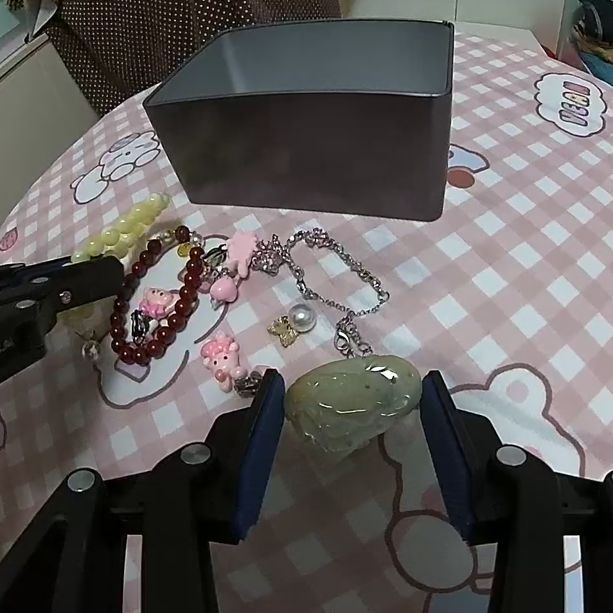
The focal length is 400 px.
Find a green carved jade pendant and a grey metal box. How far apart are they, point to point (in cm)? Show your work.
Green carved jade pendant: at (352, 400), depth: about 11.7 cm
Grey metal box: at (313, 146), depth: about 16.2 cm
Difference across the image: about 9.5 cm
Depth difference = 16.2 - 11.7 = 4.5 cm
Distance = sqrt(difference across the image^2 + depth difference^2) = sqrt(9.5^2 + 4.5^2) = 10.5 cm
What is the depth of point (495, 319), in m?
0.153
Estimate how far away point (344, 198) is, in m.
0.184
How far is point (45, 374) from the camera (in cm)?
15.6
